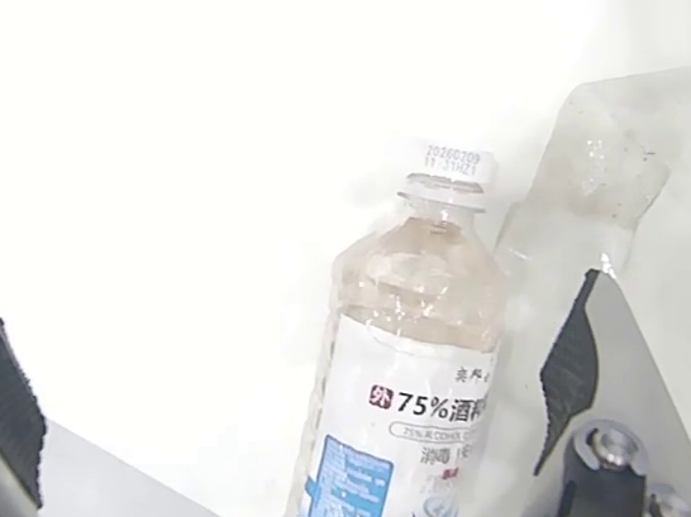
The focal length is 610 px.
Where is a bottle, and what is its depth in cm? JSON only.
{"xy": [419, 295], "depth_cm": 19.9}
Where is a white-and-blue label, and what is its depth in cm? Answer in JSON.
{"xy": [403, 406], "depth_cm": 20.2}
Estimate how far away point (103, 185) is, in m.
0.283
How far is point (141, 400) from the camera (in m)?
0.299
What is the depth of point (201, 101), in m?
0.264
